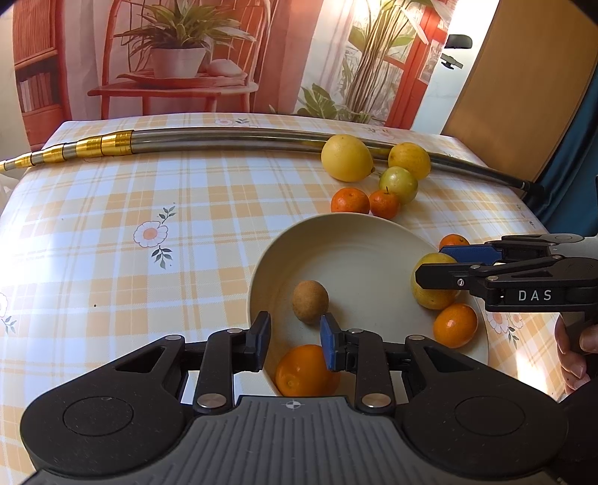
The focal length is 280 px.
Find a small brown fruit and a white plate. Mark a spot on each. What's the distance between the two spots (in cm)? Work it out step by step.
Small brown fruit: at (310, 297), depth ~ 18.6 cm
White plate: at (364, 258), depth ~ 24.4 cm
Gap across the image ~ 5.8 cm
Depth gap = 24.4 - 18.6 = 5.8 cm
Total distance = sqrt(gap across the image**2 + depth gap**2) = sqrt(5.8**2 + 5.8**2) = 8.2 cm
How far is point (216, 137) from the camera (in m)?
0.306
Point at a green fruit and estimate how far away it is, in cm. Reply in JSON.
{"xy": [397, 181], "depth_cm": 29.7}
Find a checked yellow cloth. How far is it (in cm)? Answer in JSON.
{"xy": [121, 253], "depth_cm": 20.0}
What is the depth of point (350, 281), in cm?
22.5
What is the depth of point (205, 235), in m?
0.233
